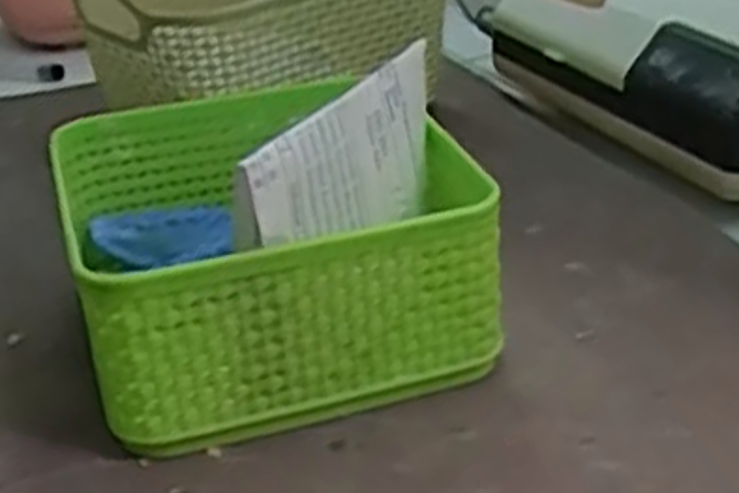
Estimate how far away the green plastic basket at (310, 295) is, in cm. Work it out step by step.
Endpoints: (75, 296), (501, 195)
Physical size ~ 15.3 cm
Apparent size = sqrt((501 - 75)**2 + (296 - 195)**2) = 438 px
Focal length ~ 1140 px
Depth = focal length * physical size / apparent size = 1140 * 15.3 / 438 = 39.8 cm
